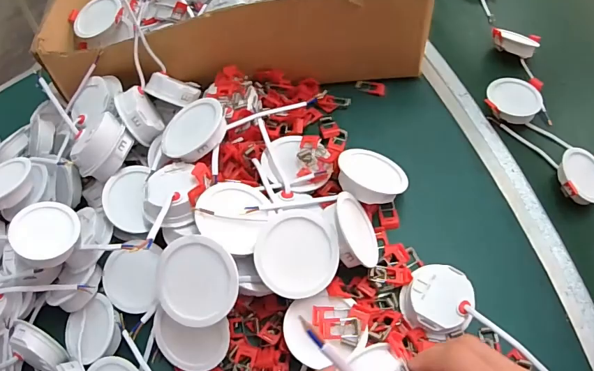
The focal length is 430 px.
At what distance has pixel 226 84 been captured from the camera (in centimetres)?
47.3

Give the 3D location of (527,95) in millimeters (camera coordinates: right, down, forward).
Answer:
(286, -124, 480)

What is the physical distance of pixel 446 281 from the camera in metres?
0.362

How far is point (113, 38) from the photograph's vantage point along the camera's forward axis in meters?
0.525

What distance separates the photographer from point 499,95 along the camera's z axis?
486 millimetres

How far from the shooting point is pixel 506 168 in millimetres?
454

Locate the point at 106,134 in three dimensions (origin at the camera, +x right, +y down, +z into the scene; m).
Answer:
(-0.185, -0.054, 0.387)

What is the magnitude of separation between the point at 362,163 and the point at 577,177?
0.253 metres

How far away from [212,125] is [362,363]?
0.262m

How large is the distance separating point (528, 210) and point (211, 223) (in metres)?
0.334

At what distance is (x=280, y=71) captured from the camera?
0.495 m

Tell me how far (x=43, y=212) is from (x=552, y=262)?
513 millimetres

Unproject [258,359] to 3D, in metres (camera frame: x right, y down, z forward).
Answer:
(-0.036, 0.152, 0.354)

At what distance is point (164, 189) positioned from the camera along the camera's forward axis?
383 mm

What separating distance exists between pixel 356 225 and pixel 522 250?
0.182 m

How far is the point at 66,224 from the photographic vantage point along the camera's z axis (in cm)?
35.8

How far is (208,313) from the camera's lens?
321 millimetres
